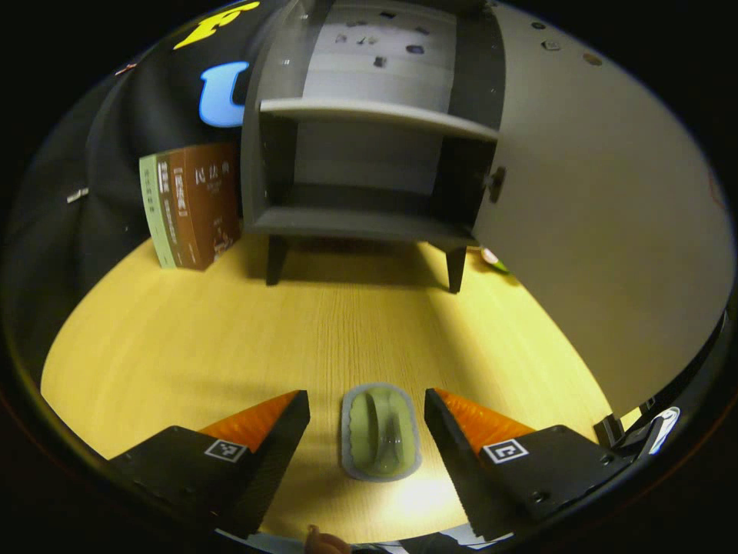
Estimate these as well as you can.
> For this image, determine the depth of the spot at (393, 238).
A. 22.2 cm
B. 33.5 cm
B. 33.5 cm
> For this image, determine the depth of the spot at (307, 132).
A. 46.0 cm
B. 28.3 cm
A. 46.0 cm
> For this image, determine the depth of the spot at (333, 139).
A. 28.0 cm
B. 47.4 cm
B. 47.4 cm
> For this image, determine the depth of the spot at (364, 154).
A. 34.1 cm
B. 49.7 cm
B. 49.7 cm
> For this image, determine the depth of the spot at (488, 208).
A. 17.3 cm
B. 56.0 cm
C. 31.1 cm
C. 31.1 cm
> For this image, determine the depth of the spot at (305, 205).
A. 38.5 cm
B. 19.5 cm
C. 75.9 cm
A. 38.5 cm
